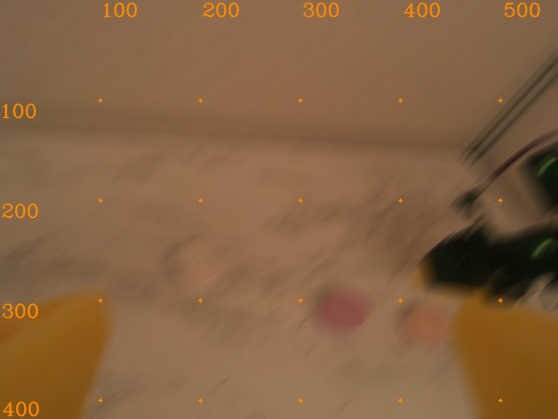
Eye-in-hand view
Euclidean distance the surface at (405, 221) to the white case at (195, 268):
0.370 metres
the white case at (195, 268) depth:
0.380 metres
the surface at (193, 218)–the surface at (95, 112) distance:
0.222 metres
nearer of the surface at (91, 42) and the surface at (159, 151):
The surface at (91, 42)
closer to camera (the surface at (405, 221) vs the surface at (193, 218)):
The surface at (193, 218)
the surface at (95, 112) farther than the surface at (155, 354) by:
0.163 metres
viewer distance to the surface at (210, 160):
0.530 metres
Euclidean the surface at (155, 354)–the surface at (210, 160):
0.295 metres
